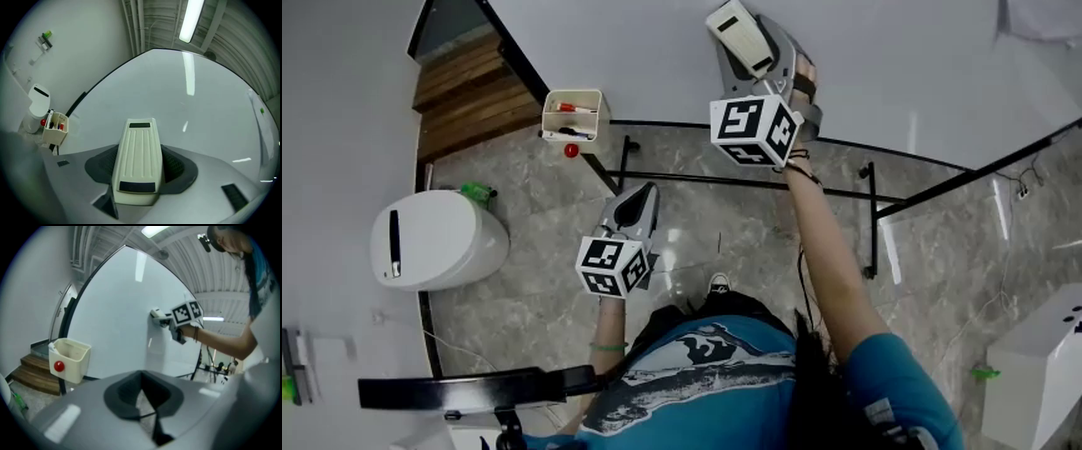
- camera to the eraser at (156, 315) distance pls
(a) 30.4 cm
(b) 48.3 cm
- (a)
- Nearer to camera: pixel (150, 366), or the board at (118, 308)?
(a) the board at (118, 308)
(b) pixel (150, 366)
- (a)
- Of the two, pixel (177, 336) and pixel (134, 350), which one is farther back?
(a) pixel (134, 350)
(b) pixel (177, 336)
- (a)
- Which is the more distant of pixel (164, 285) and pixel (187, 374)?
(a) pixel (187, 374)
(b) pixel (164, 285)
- (a)
